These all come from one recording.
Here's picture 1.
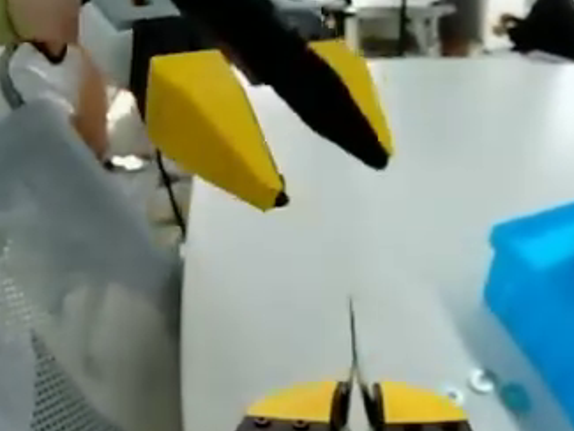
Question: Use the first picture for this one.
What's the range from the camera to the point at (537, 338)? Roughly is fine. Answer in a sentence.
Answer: It's roughly 16 centimeters from the lens.

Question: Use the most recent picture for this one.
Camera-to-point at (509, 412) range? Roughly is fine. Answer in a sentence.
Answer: Its depth is about 15 centimeters.

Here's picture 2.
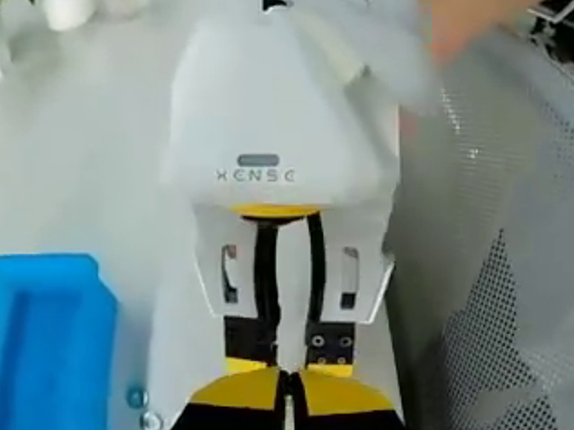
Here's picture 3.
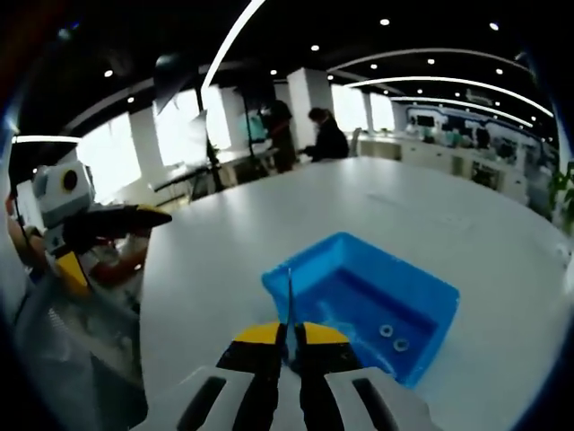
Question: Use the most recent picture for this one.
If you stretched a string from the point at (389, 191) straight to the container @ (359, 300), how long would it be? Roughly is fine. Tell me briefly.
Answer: Looks like 42 centimeters.

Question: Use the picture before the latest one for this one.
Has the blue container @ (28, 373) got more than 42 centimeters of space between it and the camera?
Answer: No.

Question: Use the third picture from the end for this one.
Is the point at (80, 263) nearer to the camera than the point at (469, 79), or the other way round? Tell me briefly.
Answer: the point at (80, 263)

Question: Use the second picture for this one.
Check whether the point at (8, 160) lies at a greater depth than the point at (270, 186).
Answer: Yes.

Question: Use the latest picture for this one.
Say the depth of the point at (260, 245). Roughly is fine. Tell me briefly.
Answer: 34 centimeters.

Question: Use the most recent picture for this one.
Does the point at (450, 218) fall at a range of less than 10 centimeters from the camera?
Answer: No.

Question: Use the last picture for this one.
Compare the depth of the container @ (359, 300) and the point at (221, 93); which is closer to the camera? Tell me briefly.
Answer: Going with the container @ (359, 300).

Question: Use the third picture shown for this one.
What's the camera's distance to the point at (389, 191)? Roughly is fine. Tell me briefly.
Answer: 51 centimeters from the camera.

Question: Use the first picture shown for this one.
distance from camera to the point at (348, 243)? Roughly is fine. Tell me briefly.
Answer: Estimated at 28 centimeters.

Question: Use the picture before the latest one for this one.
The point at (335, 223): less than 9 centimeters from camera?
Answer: No.

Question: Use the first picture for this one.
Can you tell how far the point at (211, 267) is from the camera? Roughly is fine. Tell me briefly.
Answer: Roughly 27 centimeters.

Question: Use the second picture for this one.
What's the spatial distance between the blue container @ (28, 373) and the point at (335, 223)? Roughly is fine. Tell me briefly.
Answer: Somewhere around 26 centimeters.

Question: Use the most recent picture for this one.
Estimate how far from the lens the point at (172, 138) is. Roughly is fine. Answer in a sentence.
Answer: It's about 326 centimeters away.

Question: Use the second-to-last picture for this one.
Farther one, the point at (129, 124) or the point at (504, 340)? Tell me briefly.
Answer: the point at (129, 124)

